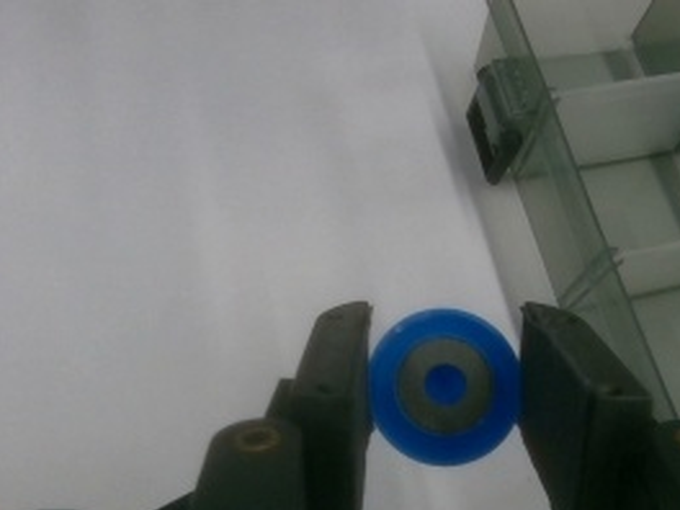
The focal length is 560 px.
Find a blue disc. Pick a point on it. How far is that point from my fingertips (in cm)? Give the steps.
Where the fingertips would meet: at (437, 341), depth ≈ 11.2 cm
Blue disc: at (444, 364), depth ≈ 8.7 cm
Ahead = object depth - fingertip depth = 8.7 - 11.2 = -2.5 cm
Right of the fingertips ≈ -0.1 cm
Down from the fingertips ≈ 0.2 cm
Total distance = sqrt(ahead^2 + right^2 + down^2) = sqrt((-2.5)^2 + (-0.1)^2 + 0.2^2) = 2.5 cm
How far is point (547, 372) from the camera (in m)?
0.082
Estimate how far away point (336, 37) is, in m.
0.201
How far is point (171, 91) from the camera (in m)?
0.186
